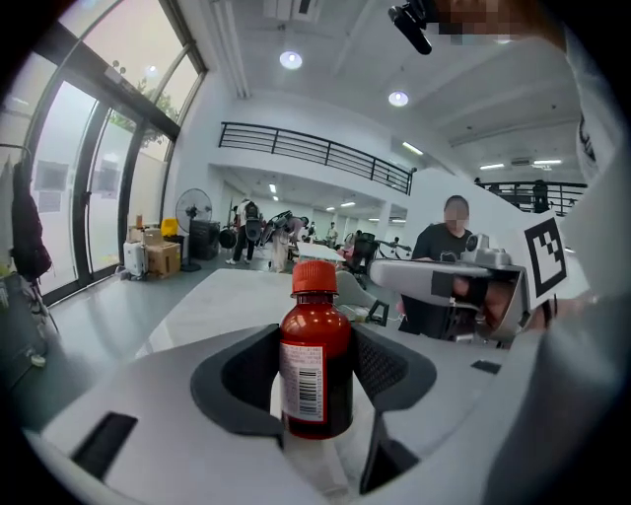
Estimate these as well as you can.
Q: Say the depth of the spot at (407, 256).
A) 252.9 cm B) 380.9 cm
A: B
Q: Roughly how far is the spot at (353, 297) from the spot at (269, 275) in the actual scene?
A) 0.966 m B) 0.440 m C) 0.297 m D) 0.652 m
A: D
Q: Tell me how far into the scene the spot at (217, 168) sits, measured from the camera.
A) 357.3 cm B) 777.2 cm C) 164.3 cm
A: A
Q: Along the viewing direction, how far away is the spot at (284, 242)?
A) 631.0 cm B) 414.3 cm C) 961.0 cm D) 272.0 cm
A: D
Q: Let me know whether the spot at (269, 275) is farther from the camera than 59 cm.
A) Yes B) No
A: A
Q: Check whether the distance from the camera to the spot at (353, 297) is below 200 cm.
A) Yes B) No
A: A
